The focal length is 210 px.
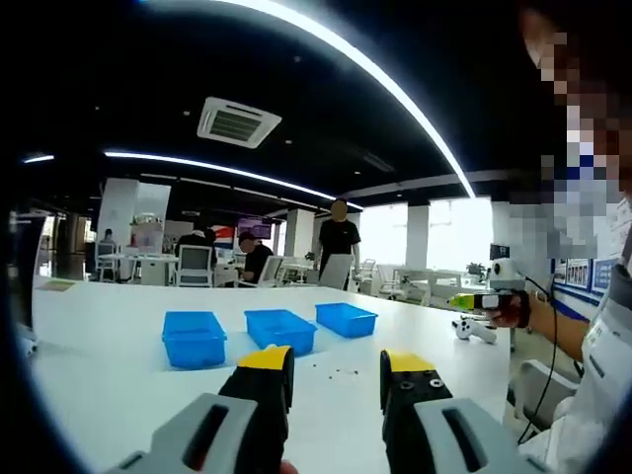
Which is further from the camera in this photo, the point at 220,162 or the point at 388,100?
the point at 220,162

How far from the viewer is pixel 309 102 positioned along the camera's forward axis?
1898mm

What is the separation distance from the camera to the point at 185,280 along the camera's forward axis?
207.4 cm

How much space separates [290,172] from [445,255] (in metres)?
3.54

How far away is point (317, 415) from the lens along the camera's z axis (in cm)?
21.7

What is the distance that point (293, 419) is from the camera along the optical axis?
0.667ft

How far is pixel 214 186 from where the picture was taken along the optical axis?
422.3 cm

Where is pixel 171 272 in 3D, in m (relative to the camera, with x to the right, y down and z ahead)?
(-2.321, 0.274, 2.377)

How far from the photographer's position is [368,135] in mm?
2532

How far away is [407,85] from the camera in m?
1.51

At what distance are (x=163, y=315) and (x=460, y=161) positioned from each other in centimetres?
392.2

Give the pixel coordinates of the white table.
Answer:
(118, 394)

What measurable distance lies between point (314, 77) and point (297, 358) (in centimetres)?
224.9

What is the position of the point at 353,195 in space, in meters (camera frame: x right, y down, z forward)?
(0.506, -1.332, 4.653)

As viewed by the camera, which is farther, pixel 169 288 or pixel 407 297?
pixel 407 297

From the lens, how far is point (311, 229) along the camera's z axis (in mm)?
5412

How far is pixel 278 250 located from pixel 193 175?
281.6 cm

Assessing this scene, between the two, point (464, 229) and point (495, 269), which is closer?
point (495, 269)
